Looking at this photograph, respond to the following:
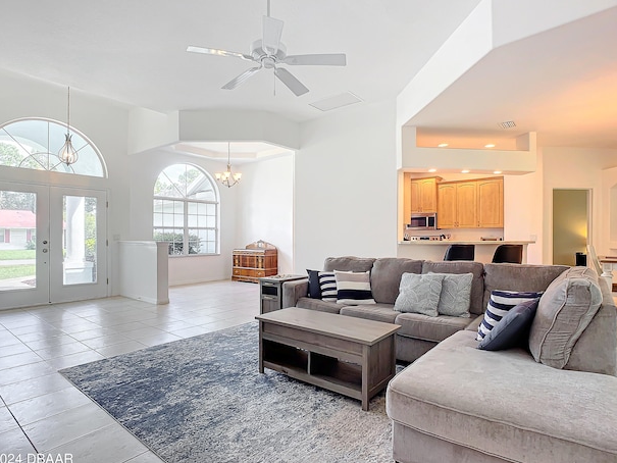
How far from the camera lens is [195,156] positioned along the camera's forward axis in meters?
8.67

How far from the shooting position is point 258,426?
2236 millimetres

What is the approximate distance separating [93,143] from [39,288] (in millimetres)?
2803

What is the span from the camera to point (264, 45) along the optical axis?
9.29 ft

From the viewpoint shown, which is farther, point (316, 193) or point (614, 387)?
point (316, 193)

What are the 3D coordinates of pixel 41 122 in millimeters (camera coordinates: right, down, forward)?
(-4643, -1887, 6088)

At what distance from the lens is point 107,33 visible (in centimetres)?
357

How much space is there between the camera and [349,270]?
172 inches

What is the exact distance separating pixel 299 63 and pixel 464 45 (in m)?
1.64

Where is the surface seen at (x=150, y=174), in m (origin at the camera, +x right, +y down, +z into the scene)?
(-3.50, -1.25, 7.75)

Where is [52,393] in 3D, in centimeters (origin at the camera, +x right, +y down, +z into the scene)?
(-201, 127, 272)

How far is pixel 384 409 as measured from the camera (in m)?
2.47

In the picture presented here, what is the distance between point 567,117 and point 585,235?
494 cm

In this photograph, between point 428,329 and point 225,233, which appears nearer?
point 428,329

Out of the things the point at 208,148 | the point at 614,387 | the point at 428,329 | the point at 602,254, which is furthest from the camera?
the point at 208,148

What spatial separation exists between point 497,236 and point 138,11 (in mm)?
7289

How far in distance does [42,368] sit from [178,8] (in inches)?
139

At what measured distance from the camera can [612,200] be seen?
6913mm

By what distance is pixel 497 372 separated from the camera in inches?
74.0

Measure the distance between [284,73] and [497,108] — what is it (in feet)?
9.40

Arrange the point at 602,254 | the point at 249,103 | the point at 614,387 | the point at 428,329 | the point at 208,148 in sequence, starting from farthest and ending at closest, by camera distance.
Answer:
the point at 208,148 → the point at 602,254 → the point at 249,103 → the point at 428,329 → the point at 614,387

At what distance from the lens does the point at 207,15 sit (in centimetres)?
329

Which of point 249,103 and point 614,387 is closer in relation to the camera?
point 614,387
